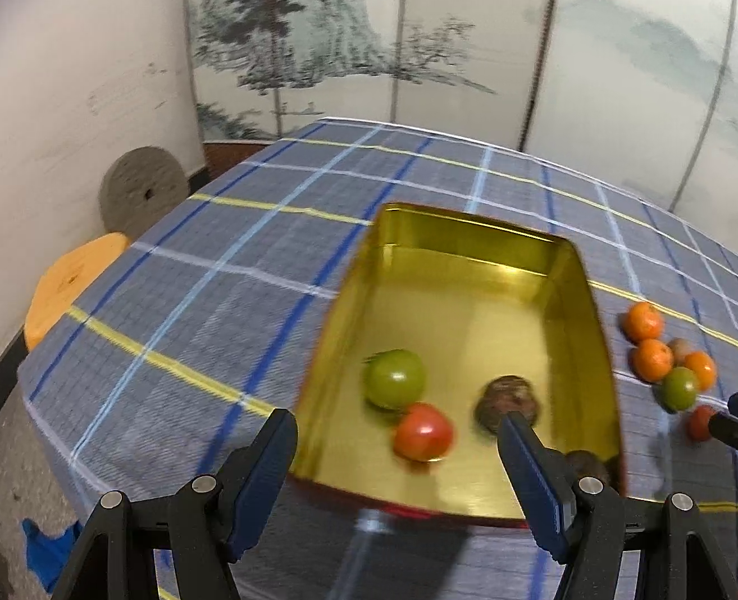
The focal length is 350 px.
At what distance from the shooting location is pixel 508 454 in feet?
0.31

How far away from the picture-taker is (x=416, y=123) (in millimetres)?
1046

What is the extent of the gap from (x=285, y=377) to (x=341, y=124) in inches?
21.65

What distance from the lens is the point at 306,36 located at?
3.207ft

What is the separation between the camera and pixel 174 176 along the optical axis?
1.35m

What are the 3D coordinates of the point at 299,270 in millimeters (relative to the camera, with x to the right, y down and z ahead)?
(-62, -26, 300)

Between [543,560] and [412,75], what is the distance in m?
1.20

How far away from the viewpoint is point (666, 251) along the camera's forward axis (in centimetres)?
36.3

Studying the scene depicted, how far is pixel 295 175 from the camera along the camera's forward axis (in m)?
0.44

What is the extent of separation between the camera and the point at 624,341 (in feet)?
0.81

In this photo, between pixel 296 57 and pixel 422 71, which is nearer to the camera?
pixel 422 71

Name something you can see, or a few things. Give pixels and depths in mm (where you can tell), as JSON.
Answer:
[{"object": "painted folding screen", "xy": [451, 44], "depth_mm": 790}, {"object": "orange stool", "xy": [72, 288]}, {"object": "grey stone wheel", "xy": [142, 195], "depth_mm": 1227}, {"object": "red tomato", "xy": [423, 433], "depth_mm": 169}, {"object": "table", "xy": [215, 302], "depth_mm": 273}, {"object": "gold tin", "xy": [454, 249], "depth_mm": 308}]

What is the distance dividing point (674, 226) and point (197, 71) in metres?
1.80

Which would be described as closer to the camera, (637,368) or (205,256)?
(637,368)

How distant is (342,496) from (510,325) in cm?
19.0

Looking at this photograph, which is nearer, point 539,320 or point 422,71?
point 539,320

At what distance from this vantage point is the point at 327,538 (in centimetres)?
15.1

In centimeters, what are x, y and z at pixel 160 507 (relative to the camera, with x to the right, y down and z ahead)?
(-5.4, 5.1, 6.4)
